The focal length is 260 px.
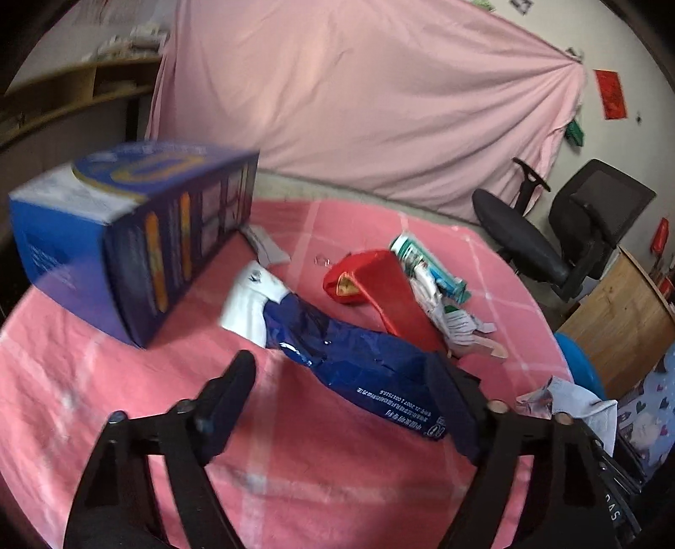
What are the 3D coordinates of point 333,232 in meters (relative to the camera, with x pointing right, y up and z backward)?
(-0.005, 0.052, -0.248)

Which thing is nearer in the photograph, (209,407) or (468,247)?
(209,407)

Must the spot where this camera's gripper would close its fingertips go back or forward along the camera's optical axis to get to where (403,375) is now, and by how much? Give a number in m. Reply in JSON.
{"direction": "back", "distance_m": 0.020}

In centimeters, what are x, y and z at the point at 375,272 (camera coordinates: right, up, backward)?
(2.0, 0.7, -14.0)

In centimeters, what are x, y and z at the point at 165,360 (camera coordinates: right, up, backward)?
(-9.0, -3.9, -10.9)

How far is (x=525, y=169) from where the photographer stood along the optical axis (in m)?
0.80

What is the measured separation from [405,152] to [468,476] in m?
1.12

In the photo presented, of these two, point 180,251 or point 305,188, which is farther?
point 305,188

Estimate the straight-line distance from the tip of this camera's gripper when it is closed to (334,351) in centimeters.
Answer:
1.7

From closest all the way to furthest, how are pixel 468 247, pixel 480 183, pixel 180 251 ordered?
pixel 180 251 < pixel 468 247 < pixel 480 183

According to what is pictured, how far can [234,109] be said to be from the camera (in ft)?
2.78

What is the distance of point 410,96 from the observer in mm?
819

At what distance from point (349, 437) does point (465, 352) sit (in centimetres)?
9.6

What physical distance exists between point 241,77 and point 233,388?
1.18 metres

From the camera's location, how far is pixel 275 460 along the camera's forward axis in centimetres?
9.5

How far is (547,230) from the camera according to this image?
1.04m

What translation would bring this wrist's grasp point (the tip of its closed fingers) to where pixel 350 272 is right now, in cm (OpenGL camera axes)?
(0.7, 4.2, -0.5)

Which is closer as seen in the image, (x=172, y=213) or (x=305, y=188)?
(x=172, y=213)

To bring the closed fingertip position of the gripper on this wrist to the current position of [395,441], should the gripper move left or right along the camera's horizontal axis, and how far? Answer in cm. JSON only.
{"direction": "right", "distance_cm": 3.0}

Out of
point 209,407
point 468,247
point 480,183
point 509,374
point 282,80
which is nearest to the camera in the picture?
point 209,407

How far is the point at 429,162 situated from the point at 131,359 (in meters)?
1.17

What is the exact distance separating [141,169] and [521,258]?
81.3cm

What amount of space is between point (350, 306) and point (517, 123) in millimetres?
1257

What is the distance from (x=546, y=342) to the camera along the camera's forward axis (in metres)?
0.22

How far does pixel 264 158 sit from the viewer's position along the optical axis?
101.2cm

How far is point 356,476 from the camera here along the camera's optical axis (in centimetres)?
9.8

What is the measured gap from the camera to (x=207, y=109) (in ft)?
2.70
